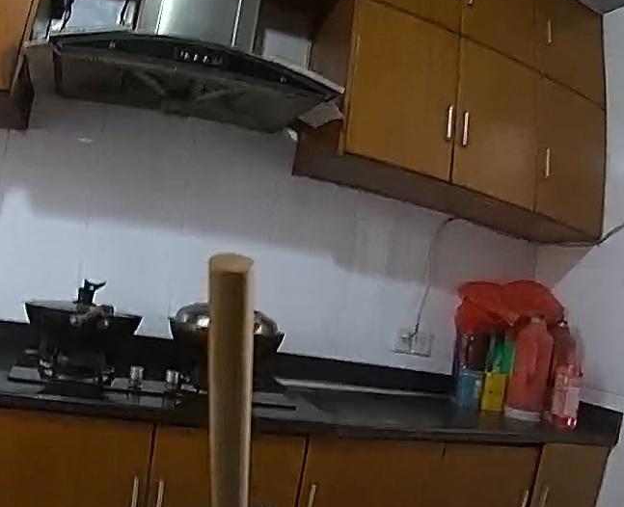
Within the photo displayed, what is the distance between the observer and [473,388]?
1.98 m

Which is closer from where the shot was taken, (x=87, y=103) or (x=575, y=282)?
(x=87, y=103)

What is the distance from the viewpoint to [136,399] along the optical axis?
1.24m

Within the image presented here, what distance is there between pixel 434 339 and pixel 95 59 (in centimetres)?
148.0

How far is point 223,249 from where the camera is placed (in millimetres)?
1861

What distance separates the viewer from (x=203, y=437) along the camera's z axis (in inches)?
49.65

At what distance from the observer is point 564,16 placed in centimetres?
204.3

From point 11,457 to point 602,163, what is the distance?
7.061ft

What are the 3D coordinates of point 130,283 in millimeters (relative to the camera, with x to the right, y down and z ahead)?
(-547, 83, 1742)

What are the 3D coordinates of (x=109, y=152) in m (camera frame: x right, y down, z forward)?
(-0.608, -0.329, 1.744)

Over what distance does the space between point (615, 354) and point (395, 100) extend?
3.706ft

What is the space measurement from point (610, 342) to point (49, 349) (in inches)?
71.27

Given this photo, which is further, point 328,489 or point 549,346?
point 549,346

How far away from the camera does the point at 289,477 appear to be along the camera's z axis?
1330 millimetres

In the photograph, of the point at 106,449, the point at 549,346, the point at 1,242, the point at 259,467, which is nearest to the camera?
the point at 106,449

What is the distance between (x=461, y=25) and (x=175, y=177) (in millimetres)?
1063

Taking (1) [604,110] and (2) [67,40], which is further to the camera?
(1) [604,110]

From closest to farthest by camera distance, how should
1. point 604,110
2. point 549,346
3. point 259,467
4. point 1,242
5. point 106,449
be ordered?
1. point 106,449
2. point 259,467
3. point 1,242
4. point 549,346
5. point 604,110

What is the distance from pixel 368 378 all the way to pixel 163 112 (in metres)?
1.12

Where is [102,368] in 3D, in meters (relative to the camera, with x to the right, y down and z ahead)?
(-0.522, 0.279, 1.396)

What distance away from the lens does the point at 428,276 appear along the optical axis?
214.5 cm

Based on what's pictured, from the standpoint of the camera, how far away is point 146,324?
5.716ft

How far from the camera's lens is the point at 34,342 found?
158.5 centimetres
